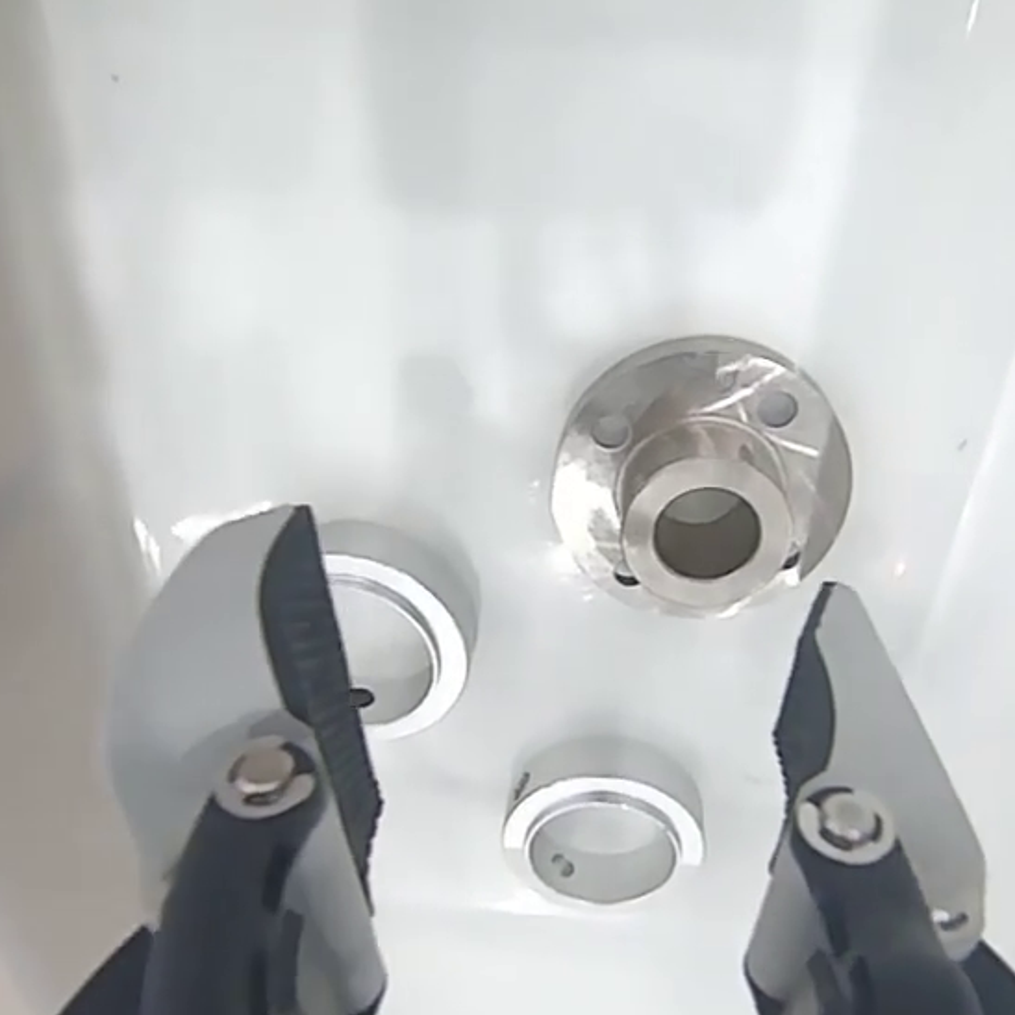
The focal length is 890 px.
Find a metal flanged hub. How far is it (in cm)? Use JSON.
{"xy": [704, 458], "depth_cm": 14.7}
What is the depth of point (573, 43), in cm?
13.6
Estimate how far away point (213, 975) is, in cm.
7.4
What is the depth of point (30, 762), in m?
0.168
